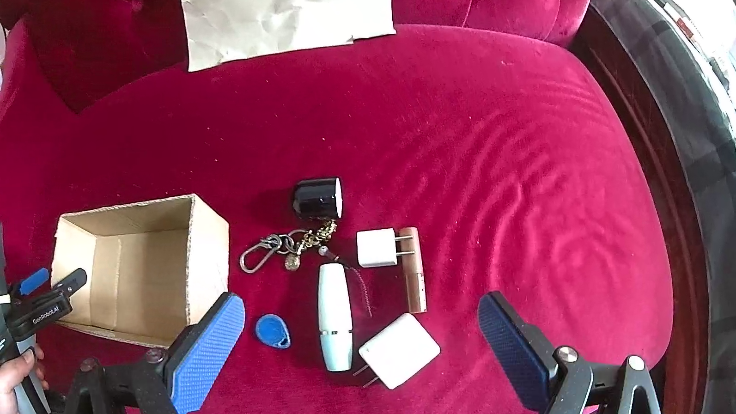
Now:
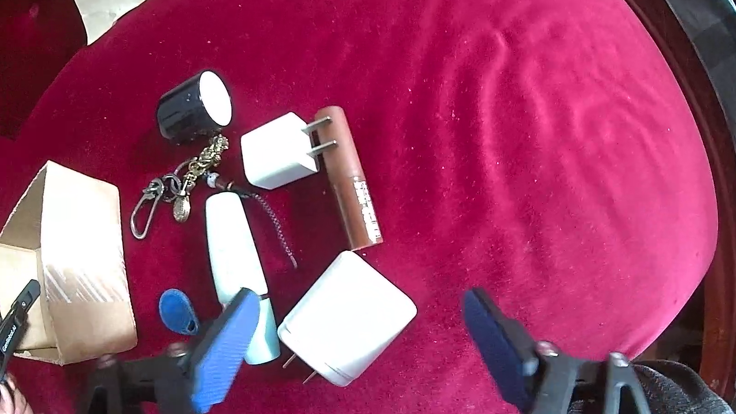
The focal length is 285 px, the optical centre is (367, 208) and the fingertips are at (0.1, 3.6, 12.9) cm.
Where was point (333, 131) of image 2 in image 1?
[411, 244]
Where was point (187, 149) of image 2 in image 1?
[303, 222]
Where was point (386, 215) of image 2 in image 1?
[431, 297]
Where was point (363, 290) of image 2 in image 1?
[414, 336]
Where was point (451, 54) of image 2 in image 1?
[486, 199]
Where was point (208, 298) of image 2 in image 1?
[304, 326]
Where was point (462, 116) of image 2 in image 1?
[483, 243]
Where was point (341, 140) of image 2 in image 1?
[415, 250]
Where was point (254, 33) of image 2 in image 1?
[360, 146]
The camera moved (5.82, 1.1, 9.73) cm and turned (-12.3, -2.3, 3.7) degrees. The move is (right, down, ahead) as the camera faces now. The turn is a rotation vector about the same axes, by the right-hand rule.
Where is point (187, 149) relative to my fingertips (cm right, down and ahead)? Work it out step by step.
In image 1: (303, 222)
Lens distortion: too large to triangulate
Depth by eye ~ 14.9 cm
Right of the camera ~ -11.2 cm
Down from the camera ~ -3.7 cm
From the fingertips = (right, down, depth) - fingertips = (-11.2, -3.7, 14.9) - (0.1, 3.6, 12.9) = (-11.3, -7.3, 2.0) cm
Between the fingers? no
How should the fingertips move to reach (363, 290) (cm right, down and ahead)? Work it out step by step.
In image 1: (414, 336)
Lens distortion: too large to triangulate
Depth by eye ~ 12.3 cm
Right of the camera = (x - centre x) * depth / focal length = (363 - 367) * 12.3 / 285 = -0.2 cm
Down from the camera = (y - centre y) * depth / focal length = (290 - 208) * 12.3 / 285 = 3.5 cm
From the fingertips = (right, down, depth) - fingertips = (-0.2, 3.5, 12.3) - (0.1, 3.6, 12.9) = (-0.3, -0.1, -0.6) cm
Between the fingers? yes
